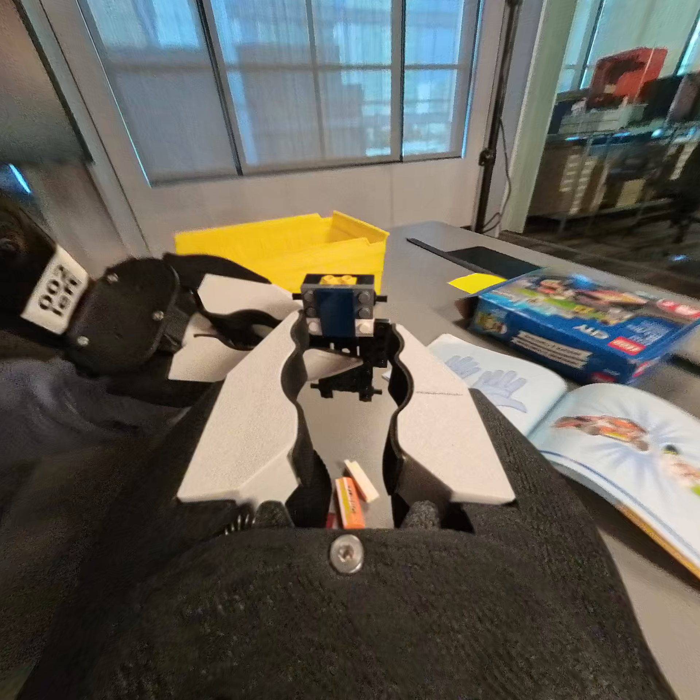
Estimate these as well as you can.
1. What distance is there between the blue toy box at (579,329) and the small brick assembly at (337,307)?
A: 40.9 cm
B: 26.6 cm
B
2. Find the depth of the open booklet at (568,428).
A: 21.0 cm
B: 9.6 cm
A
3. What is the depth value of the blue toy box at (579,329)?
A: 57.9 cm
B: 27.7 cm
B
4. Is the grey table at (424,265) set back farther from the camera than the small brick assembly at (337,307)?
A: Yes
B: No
A
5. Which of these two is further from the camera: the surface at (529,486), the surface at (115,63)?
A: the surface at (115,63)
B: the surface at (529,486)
A
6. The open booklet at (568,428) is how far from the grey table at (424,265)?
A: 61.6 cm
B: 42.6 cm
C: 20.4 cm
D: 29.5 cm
B
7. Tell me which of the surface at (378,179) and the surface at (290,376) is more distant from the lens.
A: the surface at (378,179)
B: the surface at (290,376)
A
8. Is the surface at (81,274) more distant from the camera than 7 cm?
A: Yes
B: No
A
